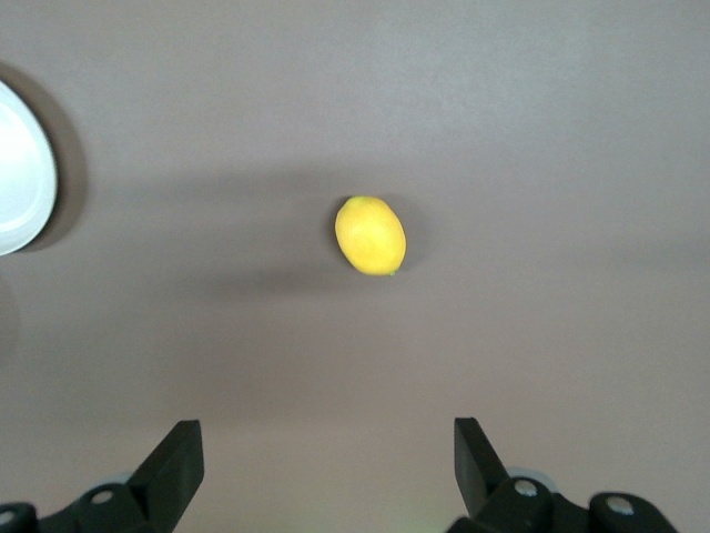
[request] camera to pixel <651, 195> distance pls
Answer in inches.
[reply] 17.0 inches
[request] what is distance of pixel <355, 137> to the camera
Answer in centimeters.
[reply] 42.2 centimeters
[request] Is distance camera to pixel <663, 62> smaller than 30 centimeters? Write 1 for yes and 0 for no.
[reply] 0
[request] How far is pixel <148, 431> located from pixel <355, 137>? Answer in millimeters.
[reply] 437 millimeters
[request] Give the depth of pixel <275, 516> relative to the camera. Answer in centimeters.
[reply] 57.1 centimeters
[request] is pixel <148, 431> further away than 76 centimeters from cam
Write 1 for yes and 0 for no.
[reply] 0
